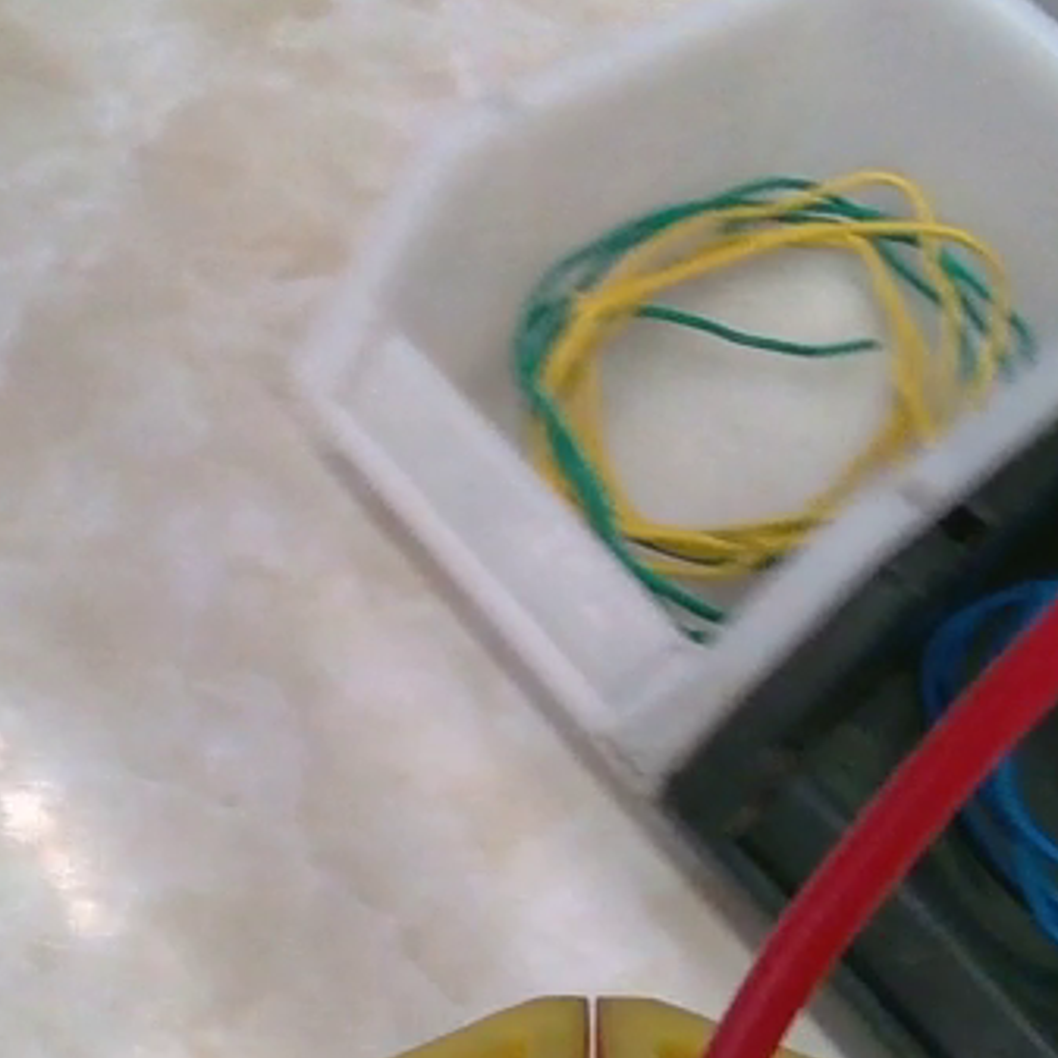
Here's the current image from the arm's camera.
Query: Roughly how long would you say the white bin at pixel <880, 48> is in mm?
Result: close to 186mm
